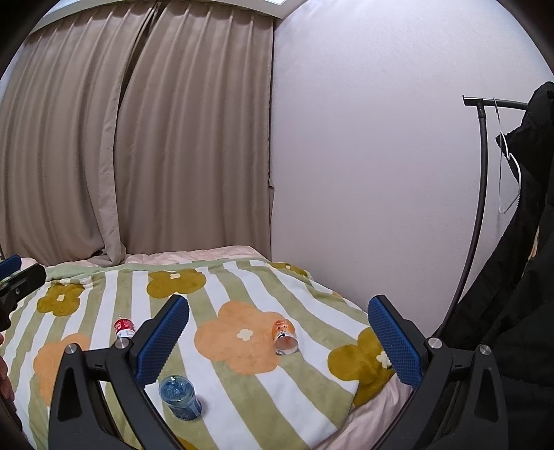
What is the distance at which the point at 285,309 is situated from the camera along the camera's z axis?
628mm

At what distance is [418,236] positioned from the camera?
0.546 meters

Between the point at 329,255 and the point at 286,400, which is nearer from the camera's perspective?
the point at 286,400

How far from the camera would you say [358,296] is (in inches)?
30.49

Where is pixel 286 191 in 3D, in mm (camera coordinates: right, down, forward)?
(54, -238, 1191)

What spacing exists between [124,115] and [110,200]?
513 millimetres

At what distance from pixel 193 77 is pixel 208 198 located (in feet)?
2.640

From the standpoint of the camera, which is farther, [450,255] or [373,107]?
[373,107]

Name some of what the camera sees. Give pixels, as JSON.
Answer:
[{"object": "dark coat", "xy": [519, 260]}]

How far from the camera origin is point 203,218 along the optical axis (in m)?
1.202

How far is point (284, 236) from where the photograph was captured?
124.0cm

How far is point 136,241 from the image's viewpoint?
1031 millimetres

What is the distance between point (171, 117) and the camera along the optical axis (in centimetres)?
99.0

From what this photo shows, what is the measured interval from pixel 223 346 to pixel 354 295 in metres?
0.557

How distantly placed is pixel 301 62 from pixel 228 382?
1.451 meters

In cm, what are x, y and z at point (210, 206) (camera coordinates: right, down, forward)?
(-39.5, -16.2, 120.4)

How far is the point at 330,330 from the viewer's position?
1.744 ft

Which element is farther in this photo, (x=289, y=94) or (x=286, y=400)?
(x=289, y=94)
